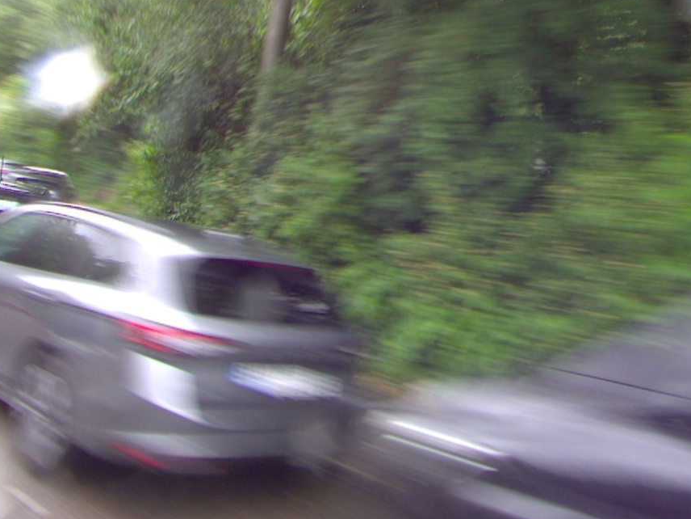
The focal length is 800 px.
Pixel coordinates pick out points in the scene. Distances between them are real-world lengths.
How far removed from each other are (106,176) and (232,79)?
3083 cm

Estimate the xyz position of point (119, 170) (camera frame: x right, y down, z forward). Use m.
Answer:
(-11.32, -4.36, 41.62)

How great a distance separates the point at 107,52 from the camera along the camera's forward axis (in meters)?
13.0

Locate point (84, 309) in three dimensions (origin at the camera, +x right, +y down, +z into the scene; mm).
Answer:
(-1416, 258, 4564)

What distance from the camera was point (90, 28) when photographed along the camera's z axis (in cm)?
1249

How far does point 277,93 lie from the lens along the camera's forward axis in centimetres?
1119

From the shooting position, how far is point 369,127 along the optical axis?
931 cm

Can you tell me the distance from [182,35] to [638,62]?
742 cm

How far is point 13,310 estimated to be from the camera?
5278mm

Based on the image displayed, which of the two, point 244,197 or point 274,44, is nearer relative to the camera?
point 244,197

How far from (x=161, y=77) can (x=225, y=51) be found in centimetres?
106

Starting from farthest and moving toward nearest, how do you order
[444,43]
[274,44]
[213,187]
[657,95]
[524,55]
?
[274,44] > [213,187] > [524,55] > [657,95] > [444,43]

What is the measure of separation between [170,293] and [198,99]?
9271mm

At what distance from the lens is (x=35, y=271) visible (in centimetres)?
520

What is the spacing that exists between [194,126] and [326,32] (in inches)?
147

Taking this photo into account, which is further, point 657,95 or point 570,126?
point 570,126

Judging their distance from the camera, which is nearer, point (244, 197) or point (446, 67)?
point (446, 67)

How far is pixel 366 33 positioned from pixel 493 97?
233cm

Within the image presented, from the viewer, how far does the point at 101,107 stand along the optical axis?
48.8 feet

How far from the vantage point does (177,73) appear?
11.2m

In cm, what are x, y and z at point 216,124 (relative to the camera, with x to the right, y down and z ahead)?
(-218, -222, 1392)

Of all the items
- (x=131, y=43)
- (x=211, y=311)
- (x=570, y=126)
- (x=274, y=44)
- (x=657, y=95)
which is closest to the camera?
(x=211, y=311)

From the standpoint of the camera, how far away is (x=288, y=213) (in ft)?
32.2
